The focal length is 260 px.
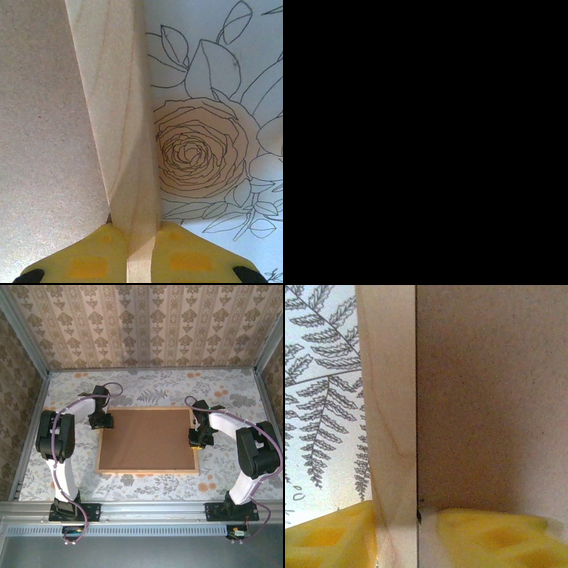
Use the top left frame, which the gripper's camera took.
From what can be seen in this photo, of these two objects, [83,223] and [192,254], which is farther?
[83,223]

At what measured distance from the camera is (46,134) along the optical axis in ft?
0.287

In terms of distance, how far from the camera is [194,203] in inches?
3.77

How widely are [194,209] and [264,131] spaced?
0.124 feet

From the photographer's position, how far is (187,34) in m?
0.068

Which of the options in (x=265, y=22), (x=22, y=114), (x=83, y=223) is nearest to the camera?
(x=265, y=22)

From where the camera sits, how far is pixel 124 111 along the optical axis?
0.072m

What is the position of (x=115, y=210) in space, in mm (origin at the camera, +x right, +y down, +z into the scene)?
(-9, 23, 86)

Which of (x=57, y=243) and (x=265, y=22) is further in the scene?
(x=57, y=243)

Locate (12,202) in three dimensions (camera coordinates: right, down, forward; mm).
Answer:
(-54, 25, 107)

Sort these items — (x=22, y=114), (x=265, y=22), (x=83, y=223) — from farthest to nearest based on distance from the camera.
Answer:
(x=83, y=223) > (x=22, y=114) > (x=265, y=22)

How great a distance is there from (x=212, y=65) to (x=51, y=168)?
66mm

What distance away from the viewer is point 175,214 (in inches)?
3.91

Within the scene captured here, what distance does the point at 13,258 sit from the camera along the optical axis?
0.409ft

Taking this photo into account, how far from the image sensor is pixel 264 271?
10.9 cm

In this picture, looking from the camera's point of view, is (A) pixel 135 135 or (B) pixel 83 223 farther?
(B) pixel 83 223

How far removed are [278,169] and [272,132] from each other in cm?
1.4

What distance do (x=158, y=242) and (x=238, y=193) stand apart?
34 millimetres

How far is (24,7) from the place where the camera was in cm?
6.8

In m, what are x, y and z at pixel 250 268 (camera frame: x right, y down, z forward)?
(0.026, 0.031, 0.063)

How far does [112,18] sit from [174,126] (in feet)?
0.119

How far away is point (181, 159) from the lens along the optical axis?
8.7 cm
